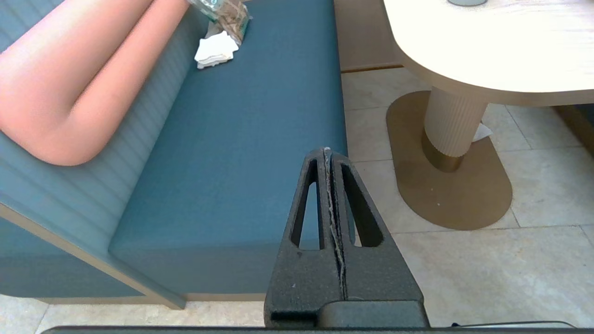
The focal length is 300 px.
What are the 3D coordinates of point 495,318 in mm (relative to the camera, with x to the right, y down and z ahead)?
(530, 402, 800)

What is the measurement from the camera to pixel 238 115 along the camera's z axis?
85.6 cm

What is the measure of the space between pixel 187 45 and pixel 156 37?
0.258 meters

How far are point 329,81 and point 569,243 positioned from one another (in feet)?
2.800

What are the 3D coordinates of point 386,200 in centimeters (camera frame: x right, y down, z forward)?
(30.8, 10.6, 104.4)

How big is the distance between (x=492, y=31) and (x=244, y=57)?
0.816 metres

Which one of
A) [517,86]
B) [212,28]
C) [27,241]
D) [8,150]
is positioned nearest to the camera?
[517,86]

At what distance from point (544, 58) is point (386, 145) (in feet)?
2.795

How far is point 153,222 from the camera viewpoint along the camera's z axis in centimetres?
67.0

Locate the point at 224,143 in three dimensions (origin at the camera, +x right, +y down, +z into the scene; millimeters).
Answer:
(-193, -70, 792)

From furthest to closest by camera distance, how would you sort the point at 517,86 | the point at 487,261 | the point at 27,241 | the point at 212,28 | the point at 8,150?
1. the point at 212,28
2. the point at 487,261
3. the point at 27,241
4. the point at 8,150
5. the point at 517,86

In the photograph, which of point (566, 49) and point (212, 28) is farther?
point (212, 28)

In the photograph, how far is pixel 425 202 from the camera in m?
1.016

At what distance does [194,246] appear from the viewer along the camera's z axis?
2.045ft

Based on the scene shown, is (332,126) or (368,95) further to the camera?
(368,95)

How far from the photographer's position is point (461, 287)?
844mm

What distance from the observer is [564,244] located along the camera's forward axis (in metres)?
0.878

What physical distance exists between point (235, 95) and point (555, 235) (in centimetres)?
105.8

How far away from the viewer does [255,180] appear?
695mm

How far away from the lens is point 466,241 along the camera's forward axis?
91.8 centimetres

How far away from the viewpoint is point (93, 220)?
0.642 meters

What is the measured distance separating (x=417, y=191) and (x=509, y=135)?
0.448m

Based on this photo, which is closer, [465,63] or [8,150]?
[465,63]
